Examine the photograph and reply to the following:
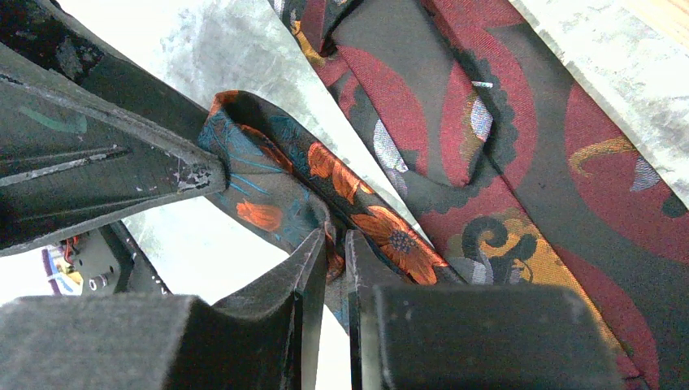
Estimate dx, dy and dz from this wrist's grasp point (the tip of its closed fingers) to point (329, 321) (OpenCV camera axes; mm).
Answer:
(-5, 44, 24)

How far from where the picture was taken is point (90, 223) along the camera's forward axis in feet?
0.41

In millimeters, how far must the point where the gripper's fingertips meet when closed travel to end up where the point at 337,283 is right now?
20

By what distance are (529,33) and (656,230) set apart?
2.58 inches

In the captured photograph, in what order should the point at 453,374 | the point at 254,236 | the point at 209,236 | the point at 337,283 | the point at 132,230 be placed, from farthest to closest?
the point at 132,230
the point at 209,236
the point at 254,236
the point at 337,283
the point at 453,374

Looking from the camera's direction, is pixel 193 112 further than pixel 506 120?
Yes

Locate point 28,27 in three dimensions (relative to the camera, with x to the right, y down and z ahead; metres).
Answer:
(-0.123, -0.063, 0.133)

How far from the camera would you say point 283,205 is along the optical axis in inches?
5.63

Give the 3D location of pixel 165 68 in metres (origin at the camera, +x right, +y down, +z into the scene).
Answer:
(-0.110, -0.074, 0.207)

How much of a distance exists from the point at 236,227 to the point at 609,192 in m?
0.17

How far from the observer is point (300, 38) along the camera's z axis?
143mm

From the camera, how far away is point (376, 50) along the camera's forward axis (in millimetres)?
119

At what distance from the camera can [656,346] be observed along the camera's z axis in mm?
101

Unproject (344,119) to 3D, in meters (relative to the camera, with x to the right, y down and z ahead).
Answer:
(-0.002, -0.031, 0.148)

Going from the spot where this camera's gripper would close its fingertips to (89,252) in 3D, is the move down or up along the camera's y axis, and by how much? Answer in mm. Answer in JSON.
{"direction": "down", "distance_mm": 30}

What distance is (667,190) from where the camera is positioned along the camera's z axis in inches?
3.67

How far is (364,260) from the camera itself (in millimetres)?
105

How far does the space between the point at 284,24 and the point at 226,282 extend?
0.488ft

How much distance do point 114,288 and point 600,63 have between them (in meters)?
0.33

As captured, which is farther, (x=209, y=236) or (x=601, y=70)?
(x=209, y=236)

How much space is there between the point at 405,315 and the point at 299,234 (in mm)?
120

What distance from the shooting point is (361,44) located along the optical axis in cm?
12.0

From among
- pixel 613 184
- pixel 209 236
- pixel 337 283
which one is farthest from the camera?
pixel 209 236

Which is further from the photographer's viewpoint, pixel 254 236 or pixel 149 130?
pixel 254 236

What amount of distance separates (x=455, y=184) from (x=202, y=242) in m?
0.17

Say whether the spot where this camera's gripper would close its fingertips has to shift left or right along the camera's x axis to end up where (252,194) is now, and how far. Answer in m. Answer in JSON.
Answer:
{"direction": "left", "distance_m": 0.034}

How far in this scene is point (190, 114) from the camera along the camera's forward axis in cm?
16.7
